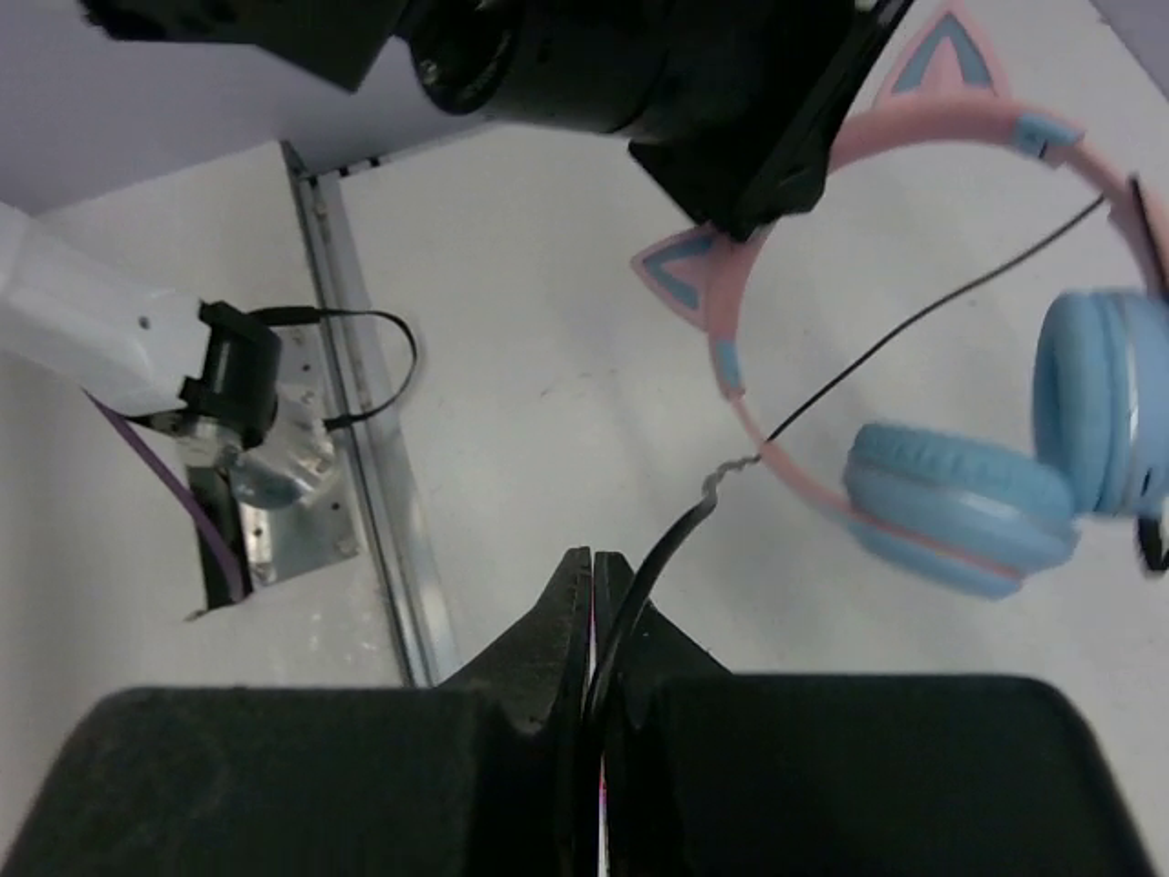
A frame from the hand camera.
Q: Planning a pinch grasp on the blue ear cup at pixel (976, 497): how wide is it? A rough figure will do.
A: Approximately 5 centimeters
